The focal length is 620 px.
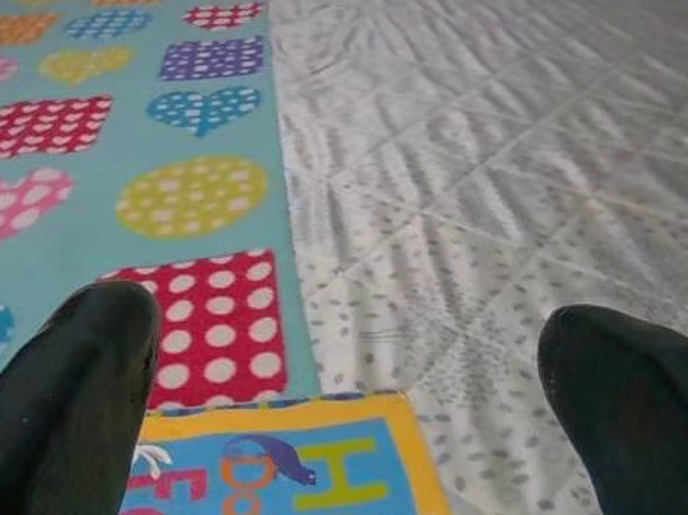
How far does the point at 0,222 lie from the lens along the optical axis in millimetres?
518

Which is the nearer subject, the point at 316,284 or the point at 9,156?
the point at 316,284

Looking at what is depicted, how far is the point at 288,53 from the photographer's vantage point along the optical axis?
823mm

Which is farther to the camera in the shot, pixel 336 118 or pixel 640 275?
pixel 336 118

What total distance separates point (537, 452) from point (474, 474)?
3.7cm

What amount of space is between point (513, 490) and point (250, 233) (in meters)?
0.278

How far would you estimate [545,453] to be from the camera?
322 mm

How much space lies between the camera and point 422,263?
45.1 cm

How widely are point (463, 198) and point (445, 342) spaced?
17.1 centimetres

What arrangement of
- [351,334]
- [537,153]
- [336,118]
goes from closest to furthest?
[351,334], [537,153], [336,118]

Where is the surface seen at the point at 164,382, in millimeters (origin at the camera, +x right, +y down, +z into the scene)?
(-110, 76, 364)

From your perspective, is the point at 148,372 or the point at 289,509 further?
the point at 289,509

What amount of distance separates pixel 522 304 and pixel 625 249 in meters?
0.103

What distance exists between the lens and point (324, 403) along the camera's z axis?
0.344 metres

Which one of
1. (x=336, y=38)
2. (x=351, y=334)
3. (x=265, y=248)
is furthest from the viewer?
(x=336, y=38)

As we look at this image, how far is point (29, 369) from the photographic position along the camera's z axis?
0.069m

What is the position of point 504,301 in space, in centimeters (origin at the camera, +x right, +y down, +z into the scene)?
(10.7, 3.0, 41.6)

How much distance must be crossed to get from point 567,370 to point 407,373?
27.6 cm

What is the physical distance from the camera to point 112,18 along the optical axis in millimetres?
951

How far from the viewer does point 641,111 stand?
64.4 cm

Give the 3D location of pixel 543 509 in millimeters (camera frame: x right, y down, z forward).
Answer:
(97, 123, 297)

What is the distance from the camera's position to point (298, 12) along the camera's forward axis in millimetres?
971

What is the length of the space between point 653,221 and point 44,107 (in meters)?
0.643
